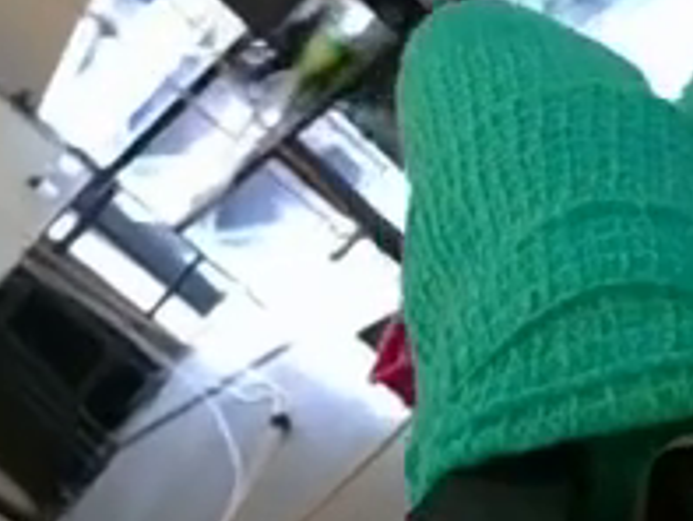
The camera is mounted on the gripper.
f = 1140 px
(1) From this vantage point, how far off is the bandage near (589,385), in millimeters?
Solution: around 87 mm
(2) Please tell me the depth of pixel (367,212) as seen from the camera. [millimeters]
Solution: around 3145 mm
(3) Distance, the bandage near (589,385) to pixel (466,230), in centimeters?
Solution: around 2.3 cm
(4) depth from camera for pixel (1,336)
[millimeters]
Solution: around 4552 mm
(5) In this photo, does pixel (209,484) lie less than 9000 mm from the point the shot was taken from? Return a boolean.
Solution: true
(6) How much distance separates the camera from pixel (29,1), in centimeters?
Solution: around 410.0 cm
